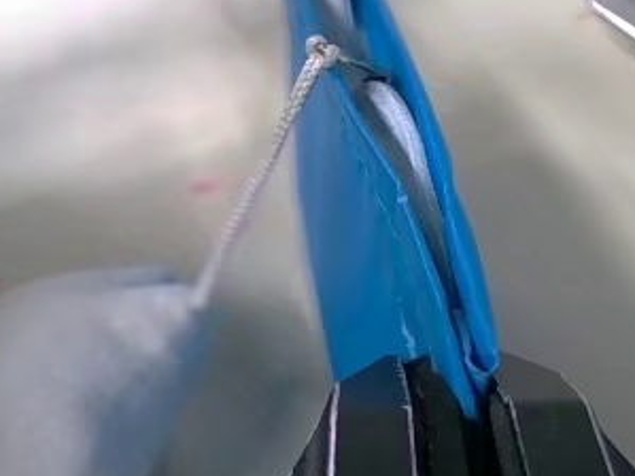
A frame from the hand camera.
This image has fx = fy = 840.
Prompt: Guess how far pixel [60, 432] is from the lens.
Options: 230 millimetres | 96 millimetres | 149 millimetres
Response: 149 millimetres

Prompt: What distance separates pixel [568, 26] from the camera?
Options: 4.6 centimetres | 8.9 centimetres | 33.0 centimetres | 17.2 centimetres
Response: 33.0 centimetres

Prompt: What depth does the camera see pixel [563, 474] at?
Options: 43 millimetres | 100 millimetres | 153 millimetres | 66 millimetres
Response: 66 millimetres

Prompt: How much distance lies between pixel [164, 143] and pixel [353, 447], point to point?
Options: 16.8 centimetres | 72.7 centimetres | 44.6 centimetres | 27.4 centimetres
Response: 27.4 centimetres

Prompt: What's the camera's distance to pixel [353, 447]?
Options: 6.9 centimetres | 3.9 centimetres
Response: 6.9 centimetres

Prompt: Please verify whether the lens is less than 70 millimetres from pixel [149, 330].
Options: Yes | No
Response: No

